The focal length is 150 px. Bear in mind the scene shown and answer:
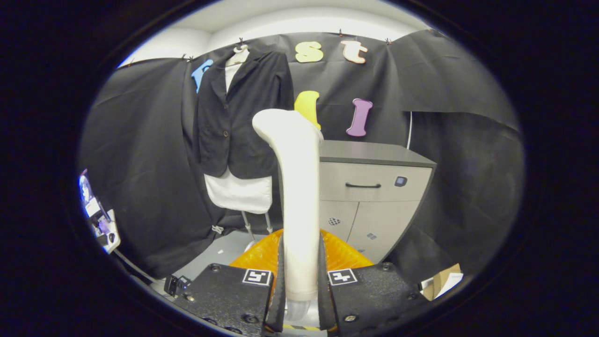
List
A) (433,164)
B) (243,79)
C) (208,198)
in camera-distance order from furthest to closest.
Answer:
(208,198)
(243,79)
(433,164)

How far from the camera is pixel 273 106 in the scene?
0.467 m

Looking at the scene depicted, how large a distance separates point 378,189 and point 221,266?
471 millimetres

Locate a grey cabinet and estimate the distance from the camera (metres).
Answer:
(374, 186), 0.428 metres

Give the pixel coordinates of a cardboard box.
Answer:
(442,279)

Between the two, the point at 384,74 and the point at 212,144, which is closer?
the point at 212,144

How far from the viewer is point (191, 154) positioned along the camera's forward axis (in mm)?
988

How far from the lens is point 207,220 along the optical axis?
1207mm

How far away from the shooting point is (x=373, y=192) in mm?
446

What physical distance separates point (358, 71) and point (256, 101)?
0.747m

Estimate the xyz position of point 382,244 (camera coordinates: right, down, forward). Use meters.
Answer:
(0.342, 0.347, 0.540)

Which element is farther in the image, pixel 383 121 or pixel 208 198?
pixel 208 198

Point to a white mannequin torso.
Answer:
(239, 192)

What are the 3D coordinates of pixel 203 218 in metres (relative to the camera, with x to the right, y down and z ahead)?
(-0.940, 0.476, 1.164)

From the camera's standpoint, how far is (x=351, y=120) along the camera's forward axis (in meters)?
0.881

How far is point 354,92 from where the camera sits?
0.799 m

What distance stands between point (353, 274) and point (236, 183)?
578mm

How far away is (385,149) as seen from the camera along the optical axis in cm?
55.4

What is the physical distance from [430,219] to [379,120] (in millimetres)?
785

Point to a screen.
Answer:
(98,213)

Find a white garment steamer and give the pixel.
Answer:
[295,186]

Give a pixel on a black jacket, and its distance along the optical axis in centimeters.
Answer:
(240, 117), 48.4 centimeters

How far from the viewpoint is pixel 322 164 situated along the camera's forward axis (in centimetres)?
42.0
